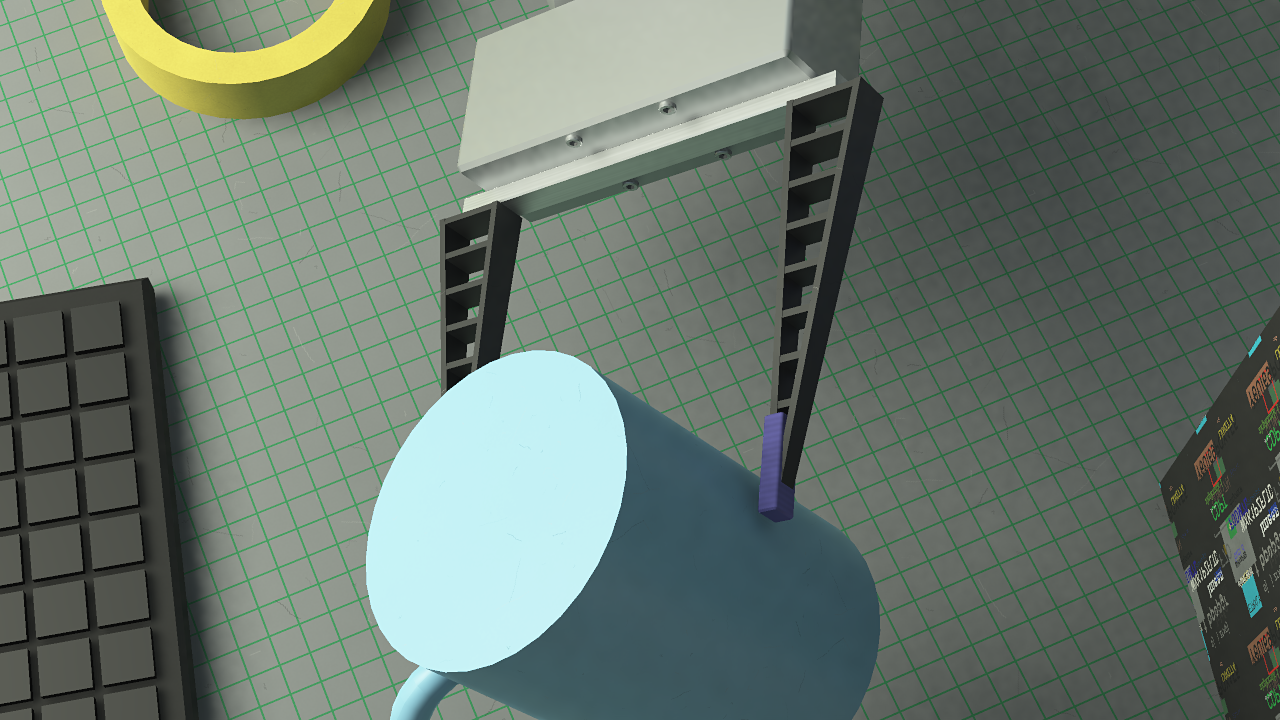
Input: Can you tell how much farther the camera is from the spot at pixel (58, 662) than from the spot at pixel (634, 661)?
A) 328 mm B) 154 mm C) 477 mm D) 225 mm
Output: B
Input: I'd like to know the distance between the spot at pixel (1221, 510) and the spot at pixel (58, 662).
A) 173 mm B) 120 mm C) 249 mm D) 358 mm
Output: D
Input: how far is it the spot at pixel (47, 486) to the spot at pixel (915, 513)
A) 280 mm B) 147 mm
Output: A
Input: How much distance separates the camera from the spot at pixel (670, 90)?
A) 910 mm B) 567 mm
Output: B
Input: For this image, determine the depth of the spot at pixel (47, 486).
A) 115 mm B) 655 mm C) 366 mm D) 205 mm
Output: B
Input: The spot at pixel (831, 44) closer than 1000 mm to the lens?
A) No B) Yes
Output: B
